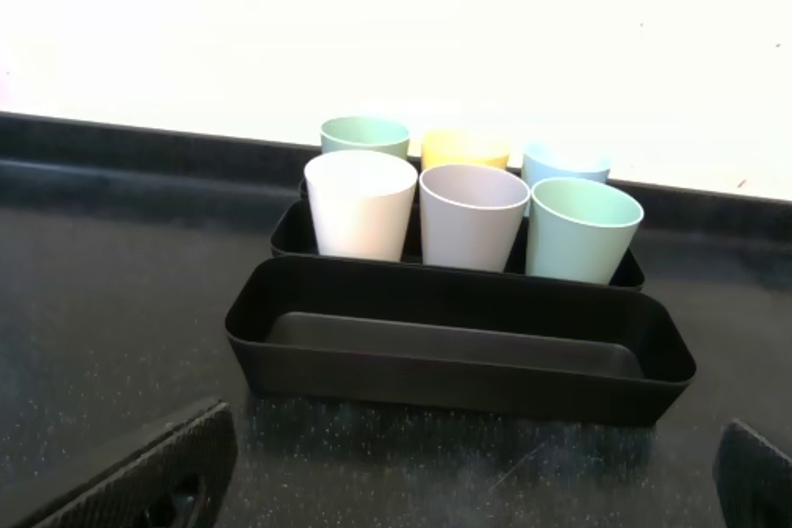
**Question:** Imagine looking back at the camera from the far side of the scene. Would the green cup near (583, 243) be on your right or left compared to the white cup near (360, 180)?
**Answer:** left

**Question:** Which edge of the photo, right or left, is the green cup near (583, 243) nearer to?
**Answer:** right

